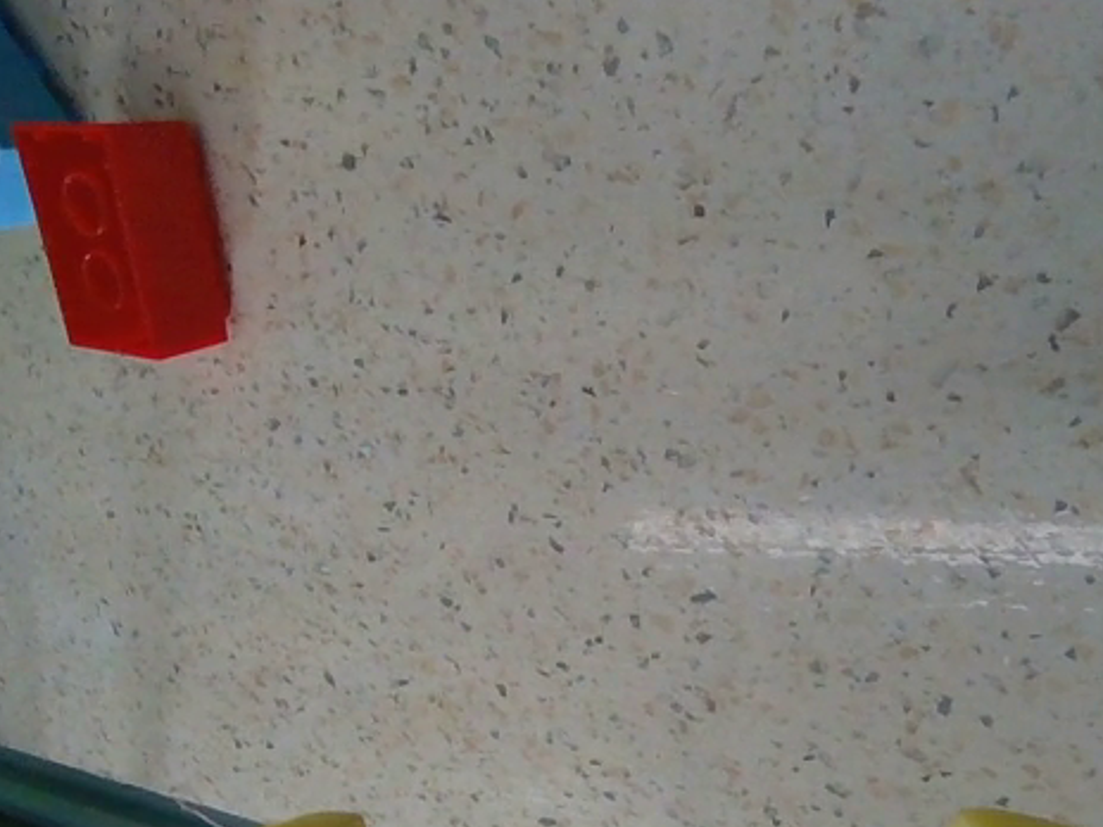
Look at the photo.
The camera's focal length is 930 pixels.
<question>gripper aperture needed for the red lego at pixel column 122, row 198, in centimetres? No need to be exact.</question>
<answer>4 cm</answer>
<question>Need depth of the red lego at pixel column 122, row 198 from the camera.
A. 59 cm B. 19 cm C. 104 cm D. 33 cm</question>
<answer>B. 19 cm</answer>
